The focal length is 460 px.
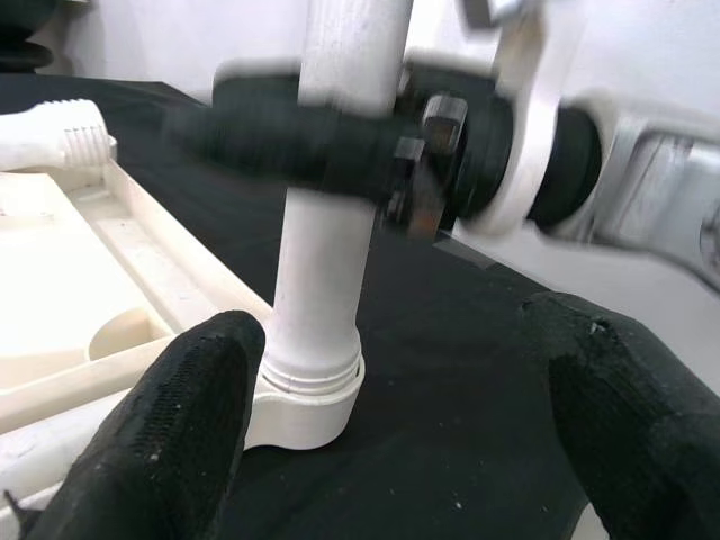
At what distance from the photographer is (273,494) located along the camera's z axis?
0.199 meters

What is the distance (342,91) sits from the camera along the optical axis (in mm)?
151

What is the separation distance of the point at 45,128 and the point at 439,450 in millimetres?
388

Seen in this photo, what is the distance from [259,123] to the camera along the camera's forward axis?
124 millimetres

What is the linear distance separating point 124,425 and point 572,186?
14.3 centimetres

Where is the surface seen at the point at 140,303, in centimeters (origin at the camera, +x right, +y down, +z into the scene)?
(-11.0, 1.3, 22.7)

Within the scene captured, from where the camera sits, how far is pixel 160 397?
67mm

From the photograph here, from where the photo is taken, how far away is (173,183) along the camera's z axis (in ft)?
1.491

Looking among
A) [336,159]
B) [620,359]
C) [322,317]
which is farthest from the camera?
[322,317]

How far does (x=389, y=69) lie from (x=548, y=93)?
0.166 feet

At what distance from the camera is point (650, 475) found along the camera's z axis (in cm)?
6.2

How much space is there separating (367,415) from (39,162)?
12.94 inches

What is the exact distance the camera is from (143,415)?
64 mm

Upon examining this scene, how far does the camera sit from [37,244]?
0.300m

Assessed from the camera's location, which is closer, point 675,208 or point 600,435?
point 600,435

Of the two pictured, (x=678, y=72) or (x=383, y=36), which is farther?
(x=678, y=72)

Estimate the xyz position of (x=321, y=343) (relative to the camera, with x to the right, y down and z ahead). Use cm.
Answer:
(-2.0, 3.1, 21.3)

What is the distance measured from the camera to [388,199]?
0.464 feet

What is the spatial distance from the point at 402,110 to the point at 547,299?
0.092m

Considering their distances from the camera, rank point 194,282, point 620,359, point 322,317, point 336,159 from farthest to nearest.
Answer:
1. point 194,282
2. point 322,317
3. point 336,159
4. point 620,359

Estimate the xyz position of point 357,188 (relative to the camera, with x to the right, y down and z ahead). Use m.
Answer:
(-0.002, -0.026, 0.137)

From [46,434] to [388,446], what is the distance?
0.144 metres

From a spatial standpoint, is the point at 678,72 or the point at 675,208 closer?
the point at 675,208
